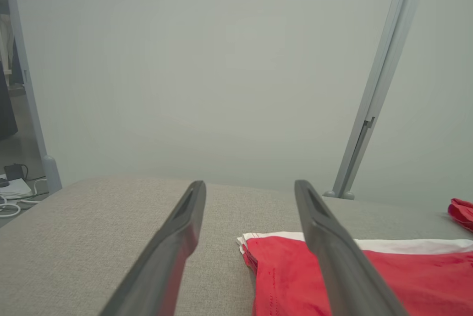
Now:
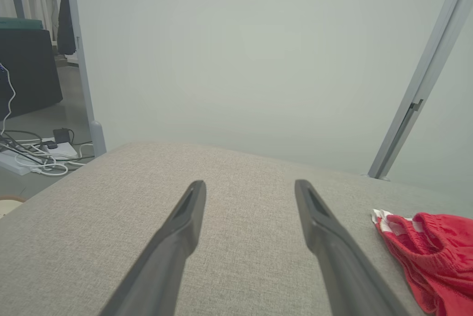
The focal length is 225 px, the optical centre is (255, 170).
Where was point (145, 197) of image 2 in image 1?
[85, 248]
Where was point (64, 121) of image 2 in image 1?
[19, 156]
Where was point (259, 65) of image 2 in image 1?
[217, 92]
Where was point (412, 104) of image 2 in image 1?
[365, 122]
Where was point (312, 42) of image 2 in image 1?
[266, 69]
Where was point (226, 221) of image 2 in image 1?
hidden
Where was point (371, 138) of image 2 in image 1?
[331, 156]
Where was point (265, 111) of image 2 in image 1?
[226, 136]
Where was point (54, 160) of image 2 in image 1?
[5, 200]
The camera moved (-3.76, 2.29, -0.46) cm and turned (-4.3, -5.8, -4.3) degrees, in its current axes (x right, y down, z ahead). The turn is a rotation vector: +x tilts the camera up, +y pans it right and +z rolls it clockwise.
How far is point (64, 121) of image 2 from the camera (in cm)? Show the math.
Match in image 1: (19, 156)
Lens distortion: too large to triangulate
Estimated depth ~ 136.8 cm
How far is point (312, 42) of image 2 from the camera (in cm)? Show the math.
Match in image 1: (266, 69)
Lens distortion: small
Without the rotation = (266, 69) rotated by (4.3, 5.8, 4.3) degrees = (298, 49)
Shift in x = 298 - 312 = -14 px
Pixels from centre = 298 - 255 = 43 px
Depth = (focal length * move right - pixels from centre * move ahead) / shift = (225 * (-3.76) - 43 * (-0.46)) / (-14) = (-846 - (-19.78)) / (-14) = -826.22 / (-14) = 59.0 cm
